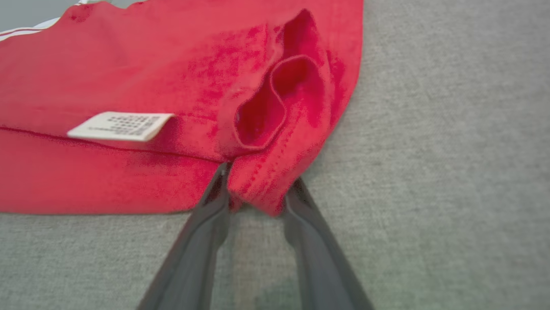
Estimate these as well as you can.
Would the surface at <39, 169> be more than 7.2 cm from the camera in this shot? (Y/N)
Y
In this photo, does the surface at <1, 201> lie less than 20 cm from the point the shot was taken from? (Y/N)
Y
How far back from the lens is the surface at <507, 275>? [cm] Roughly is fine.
8
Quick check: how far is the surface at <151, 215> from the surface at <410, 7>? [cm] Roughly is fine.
18
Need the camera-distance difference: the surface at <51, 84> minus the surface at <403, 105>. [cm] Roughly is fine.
5
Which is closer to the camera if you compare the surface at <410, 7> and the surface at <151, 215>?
surface at <151, 215>
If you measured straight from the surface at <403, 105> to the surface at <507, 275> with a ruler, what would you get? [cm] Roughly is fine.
7
